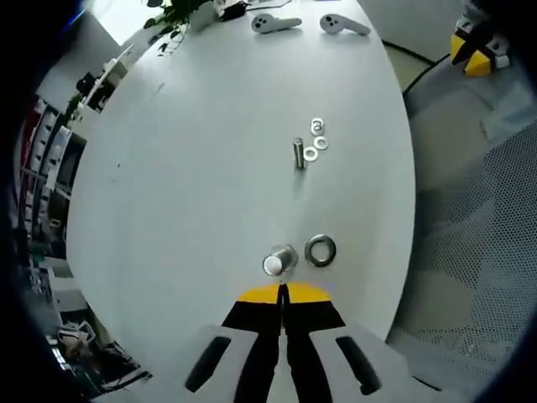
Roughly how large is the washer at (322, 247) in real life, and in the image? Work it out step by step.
Physical span: about 3.8 cm
Edges: (308, 262), (331, 239)
Span in the image = sqrt((331 - 308)^2 + (262 - 239)^2) = 33 px
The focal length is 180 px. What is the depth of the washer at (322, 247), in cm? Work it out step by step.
Distance from the camera = focal length * physical span / span in the image = 180 * 3.8 / 33 = 20.7 cm
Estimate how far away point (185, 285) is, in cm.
22.4
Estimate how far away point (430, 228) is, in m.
0.185
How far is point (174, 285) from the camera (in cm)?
22.7
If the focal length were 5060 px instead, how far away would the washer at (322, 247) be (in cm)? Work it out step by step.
Distance from the camera = focal length * physical span / span in the image = 5060 * 3.8 / 33 = 582.7 cm
